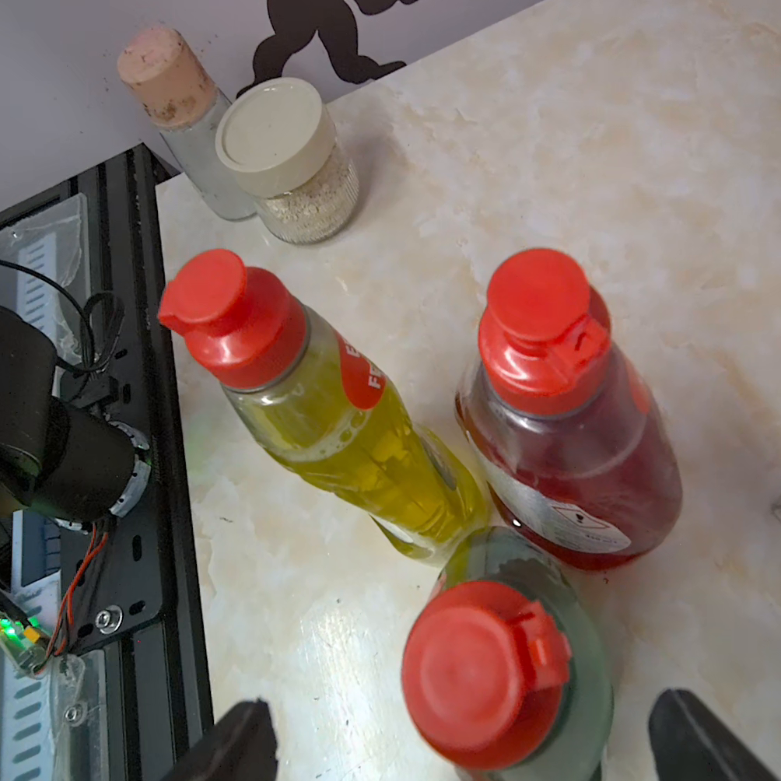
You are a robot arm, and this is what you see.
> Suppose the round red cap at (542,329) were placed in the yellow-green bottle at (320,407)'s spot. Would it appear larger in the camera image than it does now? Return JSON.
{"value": "no"}
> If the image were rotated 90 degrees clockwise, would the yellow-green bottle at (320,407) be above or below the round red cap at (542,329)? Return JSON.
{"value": "above"}
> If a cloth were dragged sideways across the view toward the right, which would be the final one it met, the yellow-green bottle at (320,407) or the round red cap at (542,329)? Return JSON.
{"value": "the round red cap"}
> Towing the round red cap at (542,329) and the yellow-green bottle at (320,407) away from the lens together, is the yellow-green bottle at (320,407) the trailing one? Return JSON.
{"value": "no"}
